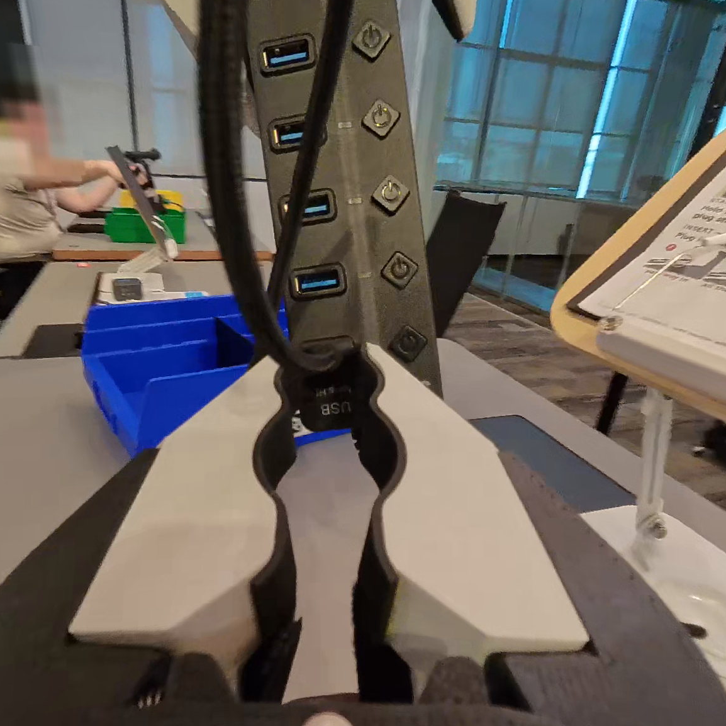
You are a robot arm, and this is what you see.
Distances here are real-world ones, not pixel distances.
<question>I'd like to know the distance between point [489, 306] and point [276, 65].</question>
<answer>Roughly 429.9 cm</answer>
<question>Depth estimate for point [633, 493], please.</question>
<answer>Roughly 47.9 cm</answer>
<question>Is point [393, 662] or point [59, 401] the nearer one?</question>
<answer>Point [393, 662]</answer>
